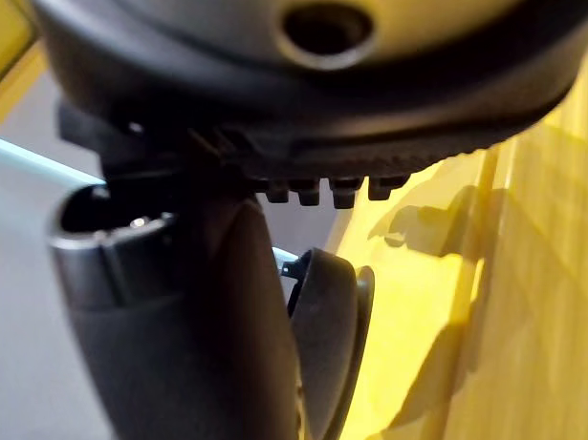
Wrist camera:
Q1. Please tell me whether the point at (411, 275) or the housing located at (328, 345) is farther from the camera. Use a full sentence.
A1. Measured from the camera, the farther of the point at (411, 275) and the housing located at (328, 345) is the housing located at (328, 345).

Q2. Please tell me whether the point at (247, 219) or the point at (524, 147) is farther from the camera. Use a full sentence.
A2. Measured from the camera, the farther of the point at (247, 219) and the point at (524, 147) is the point at (524, 147).

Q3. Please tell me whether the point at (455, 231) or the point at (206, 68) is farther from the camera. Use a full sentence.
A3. Measured from the camera, the farther of the point at (455, 231) and the point at (206, 68) is the point at (455, 231).

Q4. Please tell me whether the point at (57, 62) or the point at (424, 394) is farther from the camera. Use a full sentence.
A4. Measured from the camera, the farther of the point at (57, 62) and the point at (424, 394) is the point at (424, 394).

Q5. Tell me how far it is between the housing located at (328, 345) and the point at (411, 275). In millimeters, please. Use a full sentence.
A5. The housing located at (328, 345) and the point at (411, 275) are 60 millimeters apart.

